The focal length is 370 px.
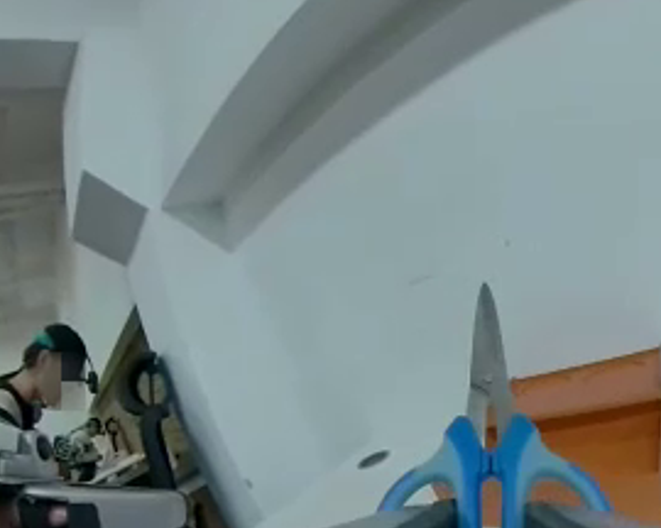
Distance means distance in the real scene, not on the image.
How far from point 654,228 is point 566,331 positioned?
0.198 metres

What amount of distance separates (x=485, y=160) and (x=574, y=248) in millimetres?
194

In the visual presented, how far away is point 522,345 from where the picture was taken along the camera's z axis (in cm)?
51.0

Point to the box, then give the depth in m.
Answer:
(610, 416), 0.304 m

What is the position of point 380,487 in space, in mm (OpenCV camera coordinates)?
(59, 361, 543)

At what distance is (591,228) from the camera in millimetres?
417

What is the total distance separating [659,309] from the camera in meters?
0.349

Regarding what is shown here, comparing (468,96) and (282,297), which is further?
(282,297)

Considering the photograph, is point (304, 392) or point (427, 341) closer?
point (427, 341)

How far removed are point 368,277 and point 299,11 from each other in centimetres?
48.3

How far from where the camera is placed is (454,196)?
0.579m

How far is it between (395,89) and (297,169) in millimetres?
303

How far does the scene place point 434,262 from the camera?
62.0 centimetres

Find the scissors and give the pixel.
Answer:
[485,355]

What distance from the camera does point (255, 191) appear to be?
39.67 inches

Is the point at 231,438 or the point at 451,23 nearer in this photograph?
the point at 451,23

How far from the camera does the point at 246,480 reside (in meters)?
0.912

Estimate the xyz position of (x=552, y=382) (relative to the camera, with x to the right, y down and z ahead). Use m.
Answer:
(0.305, 0.169, 0.441)

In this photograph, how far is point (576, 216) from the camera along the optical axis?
1.415 ft
